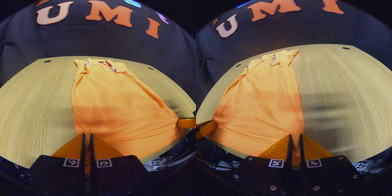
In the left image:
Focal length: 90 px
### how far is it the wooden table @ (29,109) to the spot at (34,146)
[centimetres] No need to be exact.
~11 cm

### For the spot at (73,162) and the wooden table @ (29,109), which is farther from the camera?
the wooden table @ (29,109)

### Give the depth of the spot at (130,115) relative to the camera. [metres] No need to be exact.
~0.20 m

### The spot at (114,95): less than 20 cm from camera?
no

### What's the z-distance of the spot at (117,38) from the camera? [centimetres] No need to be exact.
~55 cm

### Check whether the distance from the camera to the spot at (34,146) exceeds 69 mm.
yes

